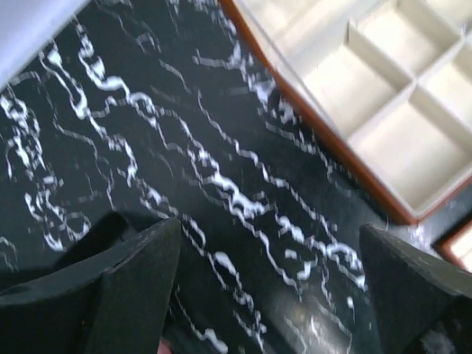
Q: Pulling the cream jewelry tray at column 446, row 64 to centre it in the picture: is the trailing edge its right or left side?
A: Right.
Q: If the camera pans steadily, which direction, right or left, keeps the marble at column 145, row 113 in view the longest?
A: Left.
